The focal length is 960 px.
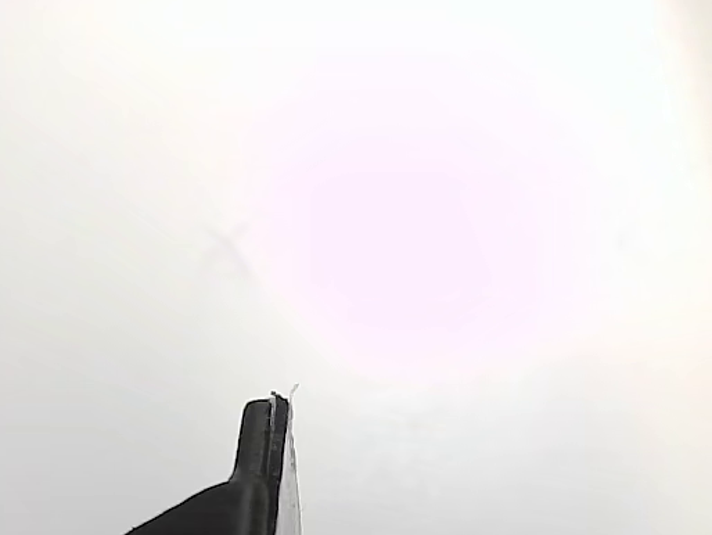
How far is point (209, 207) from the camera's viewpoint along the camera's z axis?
9.71 inches

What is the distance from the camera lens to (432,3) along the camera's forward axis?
0.937 feet

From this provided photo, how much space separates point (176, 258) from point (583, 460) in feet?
0.38

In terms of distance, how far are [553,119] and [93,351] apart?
14.6 cm

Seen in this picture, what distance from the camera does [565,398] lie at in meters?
0.24

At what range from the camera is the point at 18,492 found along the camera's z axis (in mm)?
210

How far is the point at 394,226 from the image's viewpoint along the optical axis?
0.25 meters

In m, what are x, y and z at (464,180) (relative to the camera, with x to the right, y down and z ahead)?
(0.030, -0.024, 0.261)

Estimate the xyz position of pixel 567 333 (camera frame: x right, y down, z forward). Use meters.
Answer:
(0.055, 0.017, 0.246)

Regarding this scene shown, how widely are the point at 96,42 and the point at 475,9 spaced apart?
0.384 feet

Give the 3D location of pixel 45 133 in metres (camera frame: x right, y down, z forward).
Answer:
(-0.087, -0.037, 0.250)

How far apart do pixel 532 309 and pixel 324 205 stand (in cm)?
6.1

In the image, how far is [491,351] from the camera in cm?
24.1

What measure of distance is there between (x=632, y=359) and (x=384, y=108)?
0.10 m

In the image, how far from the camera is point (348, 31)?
10.89 inches

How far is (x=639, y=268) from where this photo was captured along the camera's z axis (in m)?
0.26

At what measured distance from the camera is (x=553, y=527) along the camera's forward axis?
0.23 metres

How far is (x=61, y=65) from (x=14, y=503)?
12.6 cm
